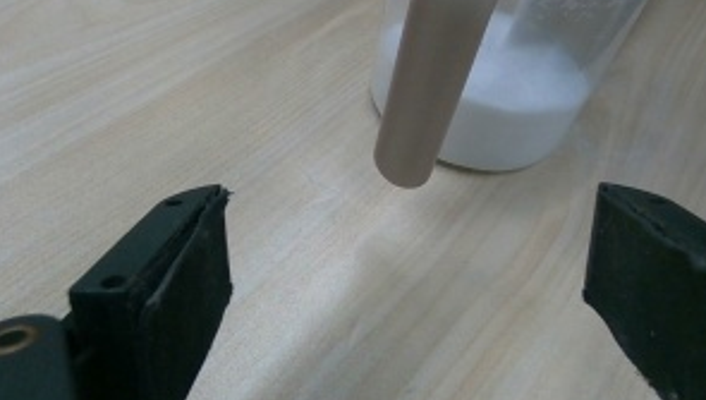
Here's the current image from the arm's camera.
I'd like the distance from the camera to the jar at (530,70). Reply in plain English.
In this image, the depth of the jar at (530,70) is roughly 6 in.
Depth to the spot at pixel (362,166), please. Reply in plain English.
From the lens, the spot at pixel (362,166) is about 7 in away.
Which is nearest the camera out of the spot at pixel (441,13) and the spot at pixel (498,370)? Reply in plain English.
Comparing the spot at pixel (441,13) and the spot at pixel (498,370), the smaller distance from the camera belongs to the spot at pixel (441,13).
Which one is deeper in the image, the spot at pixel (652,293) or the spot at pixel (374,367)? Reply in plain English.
From the camera's viewpoint, the farther of the spot at pixel (374,367) and the spot at pixel (652,293) is the spot at pixel (374,367).
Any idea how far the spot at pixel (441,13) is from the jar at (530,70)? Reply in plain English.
The 3D distance between the spot at pixel (441,13) and the jar at (530,70) comes to 2 in.
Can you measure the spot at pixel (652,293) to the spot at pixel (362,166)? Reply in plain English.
The straight-line distance between the spot at pixel (652,293) and the spot at pixel (362,166) is 5 in.
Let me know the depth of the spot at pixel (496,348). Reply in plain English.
The camera sees the spot at pixel (496,348) at a depth of 6 in.
